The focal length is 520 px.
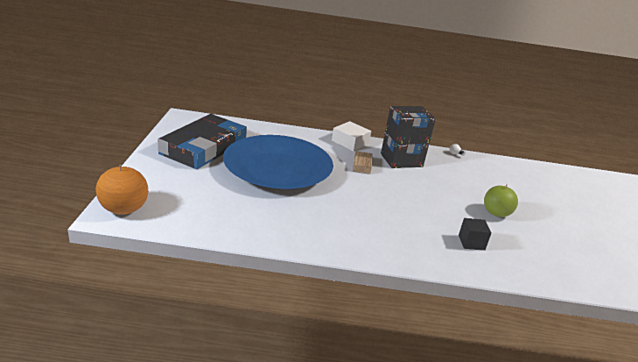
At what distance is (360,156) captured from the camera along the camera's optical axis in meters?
1.116

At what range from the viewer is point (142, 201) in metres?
0.857

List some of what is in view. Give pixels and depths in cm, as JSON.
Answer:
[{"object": "box", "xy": [407, 136], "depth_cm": 109.2}, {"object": "cube", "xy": [474, 234], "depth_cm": 88.8}, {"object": "block", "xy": [362, 162], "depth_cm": 109.3}, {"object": "plate", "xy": [277, 161], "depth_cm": 108.4}]

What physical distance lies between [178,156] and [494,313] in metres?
1.261

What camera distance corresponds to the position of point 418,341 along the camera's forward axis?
5.313ft

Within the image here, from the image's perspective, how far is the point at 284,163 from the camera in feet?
3.546

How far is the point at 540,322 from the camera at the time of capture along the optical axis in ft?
5.763

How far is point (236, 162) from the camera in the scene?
3.427 ft

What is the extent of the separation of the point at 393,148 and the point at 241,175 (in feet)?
1.104

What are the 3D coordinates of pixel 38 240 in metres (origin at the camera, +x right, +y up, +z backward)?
(-0.989, -0.209, -1.814)

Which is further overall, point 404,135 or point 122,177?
point 404,135

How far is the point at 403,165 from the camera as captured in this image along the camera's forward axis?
3.709 feet

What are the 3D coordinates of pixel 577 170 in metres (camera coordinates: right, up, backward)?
(0.616, 0.025, -1.229)

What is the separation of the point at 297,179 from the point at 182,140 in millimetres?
247

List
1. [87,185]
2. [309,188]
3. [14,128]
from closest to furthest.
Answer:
[309,188] → [87,185] → [14,128]

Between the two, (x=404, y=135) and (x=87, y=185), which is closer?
(x=404, y=135)

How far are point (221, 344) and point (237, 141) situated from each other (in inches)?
28.17

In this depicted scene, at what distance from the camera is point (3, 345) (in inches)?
56.10
